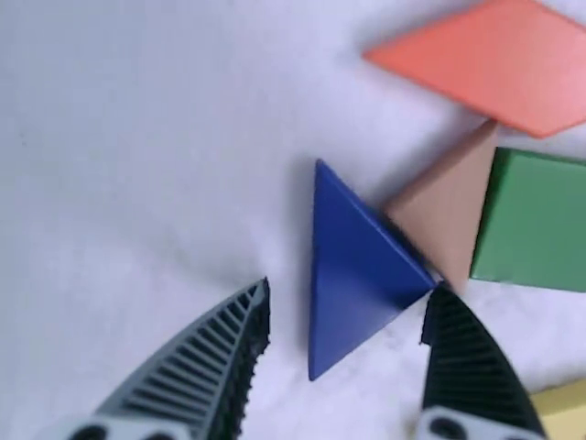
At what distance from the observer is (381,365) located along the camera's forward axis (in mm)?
128

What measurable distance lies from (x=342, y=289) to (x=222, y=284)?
36mm

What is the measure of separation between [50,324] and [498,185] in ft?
0.439

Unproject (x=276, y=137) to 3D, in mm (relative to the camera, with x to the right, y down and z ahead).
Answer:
(-2, -21, 112)

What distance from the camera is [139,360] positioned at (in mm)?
132

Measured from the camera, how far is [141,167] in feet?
0.376

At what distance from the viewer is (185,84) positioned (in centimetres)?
10.7

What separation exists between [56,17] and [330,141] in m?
0.073

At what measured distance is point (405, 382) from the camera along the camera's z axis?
0.430 ft

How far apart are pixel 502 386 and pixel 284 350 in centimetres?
6.3

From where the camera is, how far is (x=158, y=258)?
0.407 feet

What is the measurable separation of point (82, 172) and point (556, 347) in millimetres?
147

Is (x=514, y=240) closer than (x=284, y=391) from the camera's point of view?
Yes

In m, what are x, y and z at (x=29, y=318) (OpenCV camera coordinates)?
(-0.078, 0.032, 0.128)

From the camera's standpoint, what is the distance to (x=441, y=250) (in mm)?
111

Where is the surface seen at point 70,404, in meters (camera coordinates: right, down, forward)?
(-0.070, 0.063, 0.138)

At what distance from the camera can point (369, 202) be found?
0.385ft

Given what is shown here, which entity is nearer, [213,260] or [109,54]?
[109,54]

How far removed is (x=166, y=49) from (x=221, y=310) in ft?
0.220

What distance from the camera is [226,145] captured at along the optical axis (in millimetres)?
113
